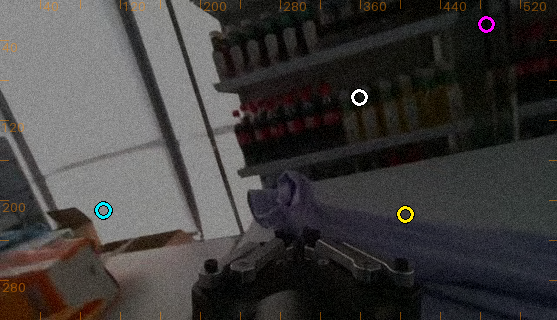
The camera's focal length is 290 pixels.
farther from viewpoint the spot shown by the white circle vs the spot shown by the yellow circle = spot shown by the white circle
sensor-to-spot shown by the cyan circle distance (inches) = 91
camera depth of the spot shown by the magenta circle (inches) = 32
